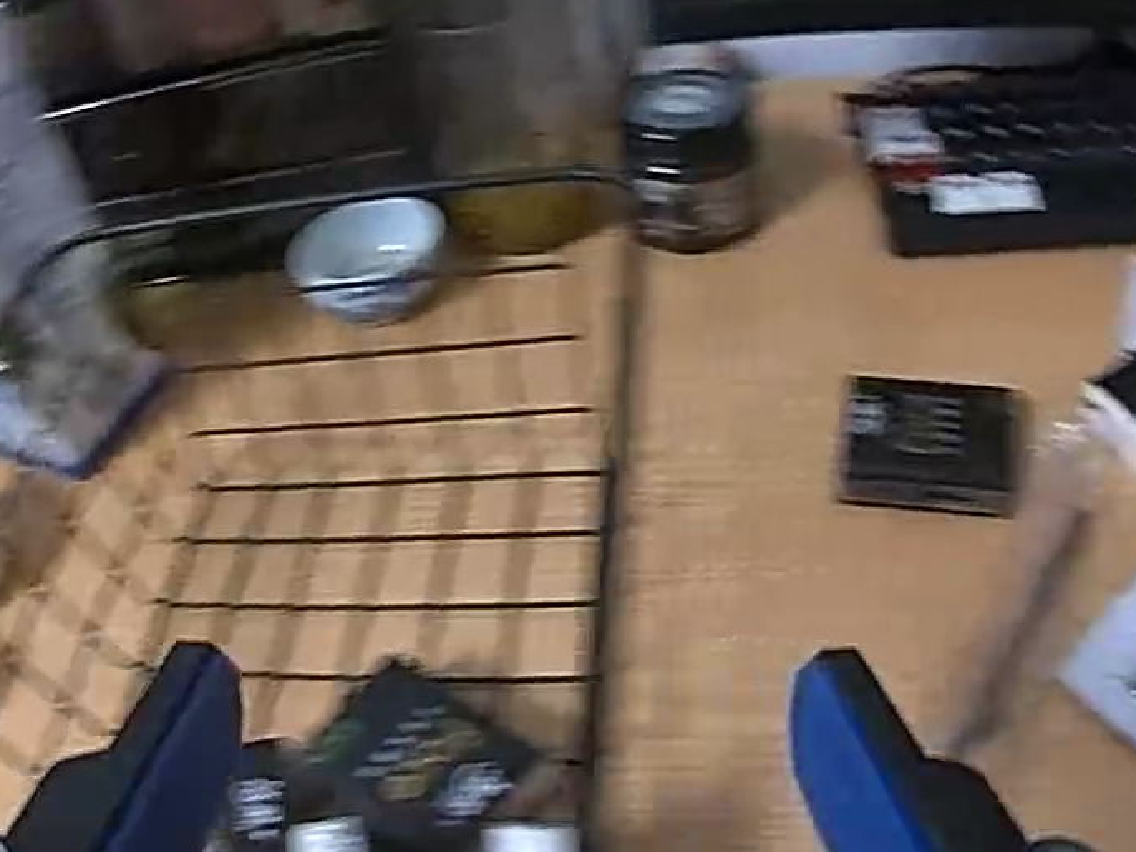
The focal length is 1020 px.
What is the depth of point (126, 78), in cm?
44.3
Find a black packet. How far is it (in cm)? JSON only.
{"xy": [926, 443], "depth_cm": 32.3}
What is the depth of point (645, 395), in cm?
39.7
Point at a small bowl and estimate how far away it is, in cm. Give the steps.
Position in the image: (365, 252)
Edge pixels: (287, 271), (452, 251)
Apparent size = sqrt((452 - 287)^2 + (271 - 251)^2) = 166 px
Real size ≈ 7.5 cm
Distance from the camera = focal length * real size / apparent size = 1020 * 7.5 / 166 = 46.1 cm
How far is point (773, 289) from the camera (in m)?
0.427
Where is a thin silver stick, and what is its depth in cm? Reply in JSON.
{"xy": [1017, 609], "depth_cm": 29.2}
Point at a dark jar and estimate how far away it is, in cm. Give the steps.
Position in the image: (685, 161)
Edge pixels: (626, 155), (757, 148)
Apparent size = sqrt((757 - 626)^2 + (155 - 148)^2) = 131 px
Real size ≈ 5.8 cm
Distance from the camera = focal length * real size / apparent size = 1020 * 5.8 / 131 = 45.2 cm
